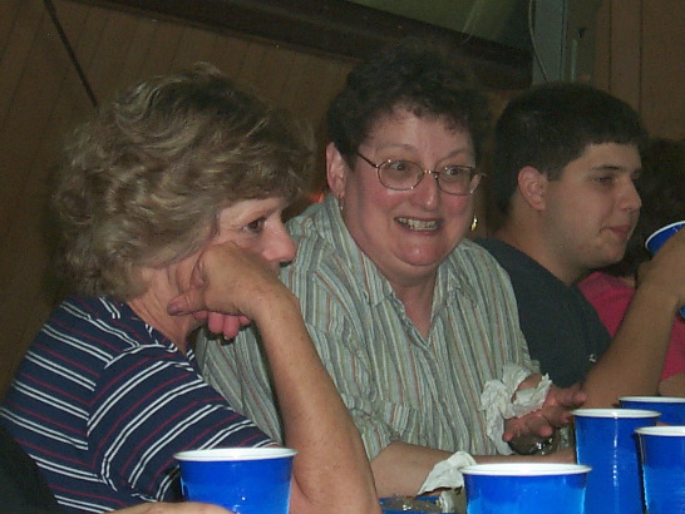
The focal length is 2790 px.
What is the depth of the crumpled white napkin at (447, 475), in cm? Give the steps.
Edge pixels: (418, 494), (476, 461)
Actual size ≈ 7.1 cm
Size in the image = sqrt((476 - 418)^2 + (494 - 461)^2) = 67 px
Depth = focal length * actual size / size in the image = 2790 * 7.1 / 67 = 295.7 cm
